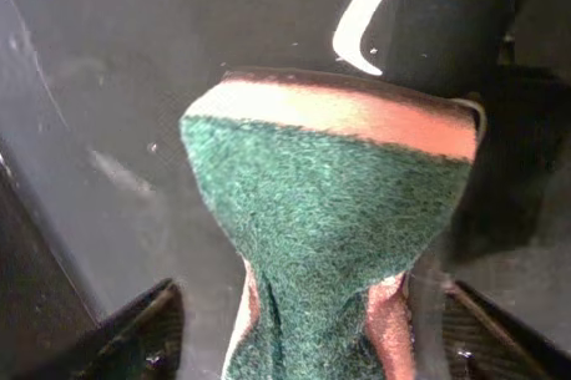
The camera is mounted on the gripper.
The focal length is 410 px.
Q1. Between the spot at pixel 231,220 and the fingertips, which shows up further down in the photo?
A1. The fingertips.

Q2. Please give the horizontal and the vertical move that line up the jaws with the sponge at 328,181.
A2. Right: 3 mm, up: 35 mm.

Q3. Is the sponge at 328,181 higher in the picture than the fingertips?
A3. Yes.

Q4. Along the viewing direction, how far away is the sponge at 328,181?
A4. 76 mm.

